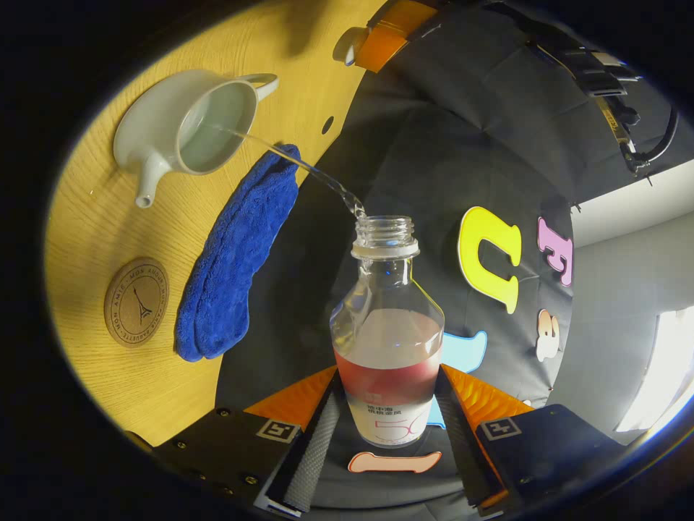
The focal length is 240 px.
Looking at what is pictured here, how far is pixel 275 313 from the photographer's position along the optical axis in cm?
46.5

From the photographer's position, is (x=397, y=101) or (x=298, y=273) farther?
(x=397, y=101)

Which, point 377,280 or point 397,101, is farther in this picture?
point 397,101

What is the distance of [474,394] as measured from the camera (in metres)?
0.083

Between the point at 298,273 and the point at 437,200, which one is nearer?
the point at 298,273

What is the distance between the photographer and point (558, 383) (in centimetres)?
98.6

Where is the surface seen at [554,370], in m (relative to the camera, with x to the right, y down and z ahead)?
(0.849, 0.542, 0.571)

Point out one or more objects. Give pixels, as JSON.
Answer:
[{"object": "open white teapot", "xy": [169, 137]}, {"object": "round brown coaster", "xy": [136, 302]}, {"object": "lid", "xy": [350, 57]}, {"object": "water bottle", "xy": [386, 339]}]

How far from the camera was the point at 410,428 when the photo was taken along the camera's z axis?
11.0cm

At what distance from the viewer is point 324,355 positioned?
0.450 meters

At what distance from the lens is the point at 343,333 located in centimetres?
10.6

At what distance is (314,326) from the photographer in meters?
0.469

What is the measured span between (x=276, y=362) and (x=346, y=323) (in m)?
0.412

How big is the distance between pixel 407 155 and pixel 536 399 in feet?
3.797

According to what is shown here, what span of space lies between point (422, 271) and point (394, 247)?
490 millimetres

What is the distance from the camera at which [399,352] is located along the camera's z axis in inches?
3.66

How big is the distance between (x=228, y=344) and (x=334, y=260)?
1.031 ft

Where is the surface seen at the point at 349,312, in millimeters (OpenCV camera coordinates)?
(1, 28, 108)
